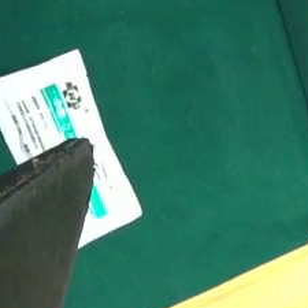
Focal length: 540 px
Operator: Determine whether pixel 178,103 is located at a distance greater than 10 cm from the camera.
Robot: yes
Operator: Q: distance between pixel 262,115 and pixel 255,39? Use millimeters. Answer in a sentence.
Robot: The straight-line distance between pixel 262,115 and pixel 255,39 is 47 mm.
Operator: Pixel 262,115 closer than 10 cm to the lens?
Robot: no
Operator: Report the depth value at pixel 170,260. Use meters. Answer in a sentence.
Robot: Seen from the camera, pixel 170,260 lies at a depth of 0.308 m.
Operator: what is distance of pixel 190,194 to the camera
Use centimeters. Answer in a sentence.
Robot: The z-distance from the camera to pixel 190,194 is 30.8 cm.
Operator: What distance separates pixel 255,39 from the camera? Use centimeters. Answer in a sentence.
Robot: In this image, the depth of pixel 255,39 is roughly 31.0 cm.
